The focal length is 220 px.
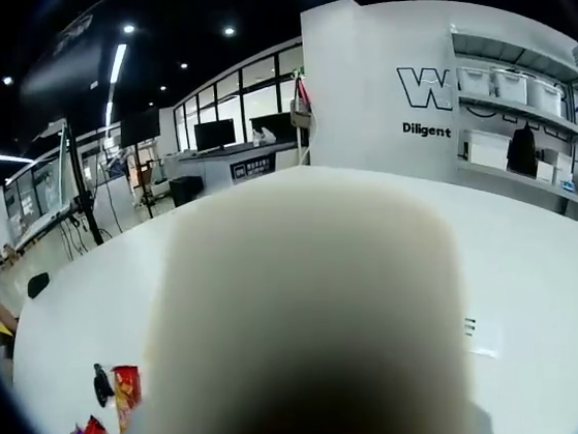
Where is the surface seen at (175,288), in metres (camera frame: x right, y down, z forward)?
(-0.158, 0.096, 0.258)

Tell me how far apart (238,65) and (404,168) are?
3.453 meters

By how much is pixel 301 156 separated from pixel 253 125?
4.734ft

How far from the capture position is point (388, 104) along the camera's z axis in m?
1.893

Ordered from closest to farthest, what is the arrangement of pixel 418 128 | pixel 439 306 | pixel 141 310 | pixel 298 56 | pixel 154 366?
pixel 154 366 → pixel 439 306 → pixel 141 310 → pixel 418 128 → pixel 298 56

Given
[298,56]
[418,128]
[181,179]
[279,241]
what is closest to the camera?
[279,241]

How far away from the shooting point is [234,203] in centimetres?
55.4

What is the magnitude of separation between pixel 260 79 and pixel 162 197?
9.470ft

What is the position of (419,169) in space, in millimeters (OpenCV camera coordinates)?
(1337, -509, 1926)

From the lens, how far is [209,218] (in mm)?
483

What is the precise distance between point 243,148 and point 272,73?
1.945m

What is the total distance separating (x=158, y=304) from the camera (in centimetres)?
23.1

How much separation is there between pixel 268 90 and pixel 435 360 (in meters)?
3.891

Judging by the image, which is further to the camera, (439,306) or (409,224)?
(409,224)

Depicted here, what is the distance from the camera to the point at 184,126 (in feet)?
17.903

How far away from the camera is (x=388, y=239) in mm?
313

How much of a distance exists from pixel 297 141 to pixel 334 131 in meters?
0.433

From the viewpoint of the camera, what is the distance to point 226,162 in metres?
1.910

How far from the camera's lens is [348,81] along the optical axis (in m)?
1.944

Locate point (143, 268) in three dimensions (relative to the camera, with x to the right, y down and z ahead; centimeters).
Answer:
(-25.5, 8.6, 30.9)

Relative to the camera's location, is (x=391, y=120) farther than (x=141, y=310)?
Yes

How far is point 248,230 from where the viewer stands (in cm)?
39.9

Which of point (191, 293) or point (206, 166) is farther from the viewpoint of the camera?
point (206, 166)
